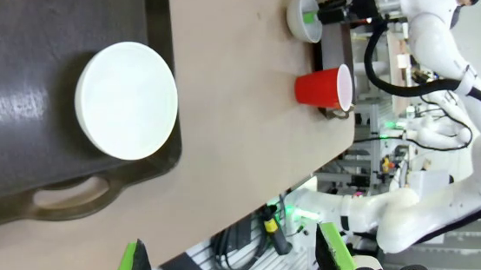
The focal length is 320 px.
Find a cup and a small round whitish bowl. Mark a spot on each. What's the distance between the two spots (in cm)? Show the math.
Cup: at (326, 88), depth ≈ 62.3 cm
Small round whitish bowl: at (303, 3), depth ≈ 64.9 cm
Difference across the image ≈ 19.6 cm
Depth difference = 64.9 - 62.3 = 2.6 cm
Distance = sqrt(difference across the image^2 + depth difference^2) = sqrt(19.6^2 + 2.6^2) = 19.8 cm
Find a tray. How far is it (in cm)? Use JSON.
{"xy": [22, 30], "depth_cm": 24.9}
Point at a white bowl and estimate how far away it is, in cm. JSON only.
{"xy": [126, 93], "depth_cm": 28.8}
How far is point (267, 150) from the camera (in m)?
0.588
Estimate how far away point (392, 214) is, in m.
0.748
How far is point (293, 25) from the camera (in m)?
0.627
